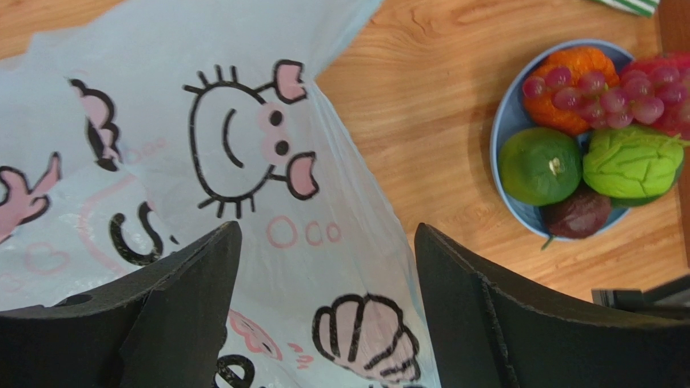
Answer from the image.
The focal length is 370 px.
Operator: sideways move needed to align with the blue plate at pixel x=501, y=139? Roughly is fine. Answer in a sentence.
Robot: To line the gripper up with the blue plate at pixel x=501, y=139, it needs to move 17 centimetres right.
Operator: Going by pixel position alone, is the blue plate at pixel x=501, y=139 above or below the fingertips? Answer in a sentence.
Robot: The blue plate at pixel x=501, y=139 appears above the fingertips in the frame.
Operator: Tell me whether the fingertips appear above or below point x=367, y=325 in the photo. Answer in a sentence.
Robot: In the photo, the fingertips are above point x=367, y=325.
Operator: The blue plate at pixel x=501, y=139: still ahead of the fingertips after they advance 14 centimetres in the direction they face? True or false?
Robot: true
